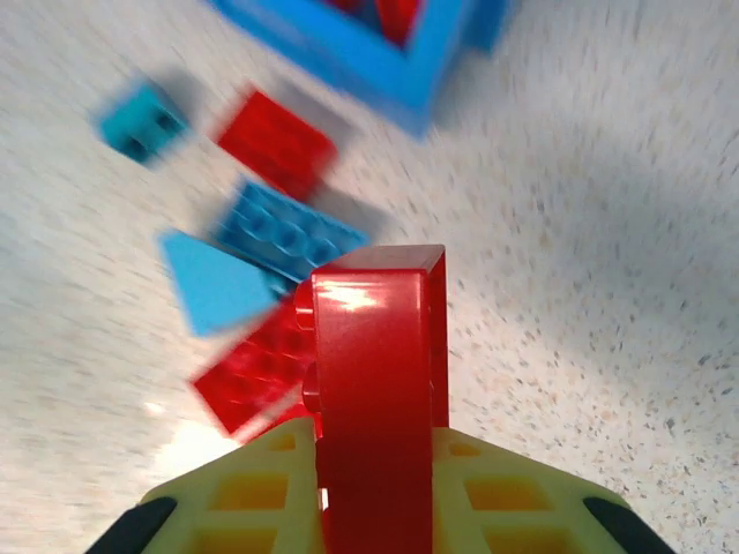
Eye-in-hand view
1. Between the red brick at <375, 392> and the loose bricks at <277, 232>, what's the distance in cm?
13.9cm.
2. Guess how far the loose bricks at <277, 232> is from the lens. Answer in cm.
20.0cm.
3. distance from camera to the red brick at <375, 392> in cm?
7.4cm.
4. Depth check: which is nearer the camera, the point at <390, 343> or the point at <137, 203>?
The point at <390, 343>.
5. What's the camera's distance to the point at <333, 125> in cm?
22.3cm.
